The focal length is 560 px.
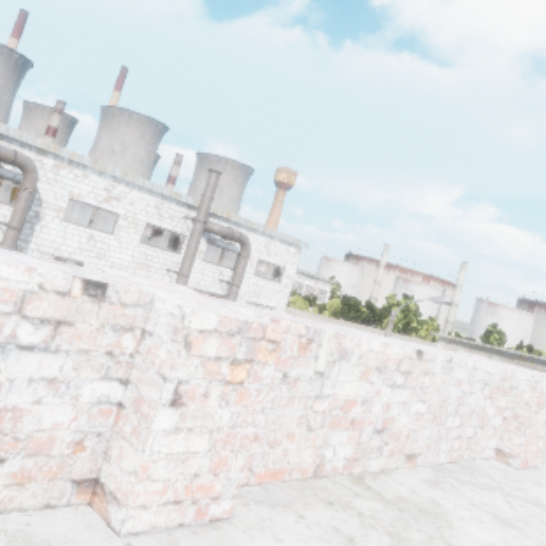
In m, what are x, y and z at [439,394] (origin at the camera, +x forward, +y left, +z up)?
(4.55, -1.15, -0.82)

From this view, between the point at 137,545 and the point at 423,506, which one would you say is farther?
the point at 423,506

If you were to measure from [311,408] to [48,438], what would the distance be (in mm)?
1599

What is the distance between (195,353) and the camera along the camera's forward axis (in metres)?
2.13

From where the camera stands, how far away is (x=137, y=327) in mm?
2144

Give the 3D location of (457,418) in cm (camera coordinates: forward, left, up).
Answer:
(492, -135, -106)

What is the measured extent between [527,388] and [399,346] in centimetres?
236

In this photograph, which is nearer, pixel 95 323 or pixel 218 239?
pixel 95 323

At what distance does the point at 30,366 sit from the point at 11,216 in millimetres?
20645

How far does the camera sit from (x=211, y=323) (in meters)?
2.16

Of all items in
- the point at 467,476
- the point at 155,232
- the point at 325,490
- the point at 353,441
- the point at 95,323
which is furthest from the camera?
the point at 155,232

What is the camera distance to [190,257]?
27.8 meters

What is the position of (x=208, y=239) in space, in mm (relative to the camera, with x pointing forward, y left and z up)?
(30184, 3612, 1880)

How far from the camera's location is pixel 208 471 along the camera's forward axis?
235 cm

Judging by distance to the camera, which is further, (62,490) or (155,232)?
(155,232)

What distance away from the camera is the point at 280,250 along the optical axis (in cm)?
3526

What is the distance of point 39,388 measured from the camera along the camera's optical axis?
6.15 feet

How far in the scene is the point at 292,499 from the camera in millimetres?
3006

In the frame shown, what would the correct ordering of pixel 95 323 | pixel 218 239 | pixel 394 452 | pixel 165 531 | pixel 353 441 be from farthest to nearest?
pixel 218 239, pixel 394 452, pixel 353 441, pixel 165 531, pixel 95 323

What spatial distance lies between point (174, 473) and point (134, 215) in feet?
81.3

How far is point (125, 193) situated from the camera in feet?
82.7

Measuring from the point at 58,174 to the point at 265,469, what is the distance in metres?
21.8

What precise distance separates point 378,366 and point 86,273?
217 centimetres
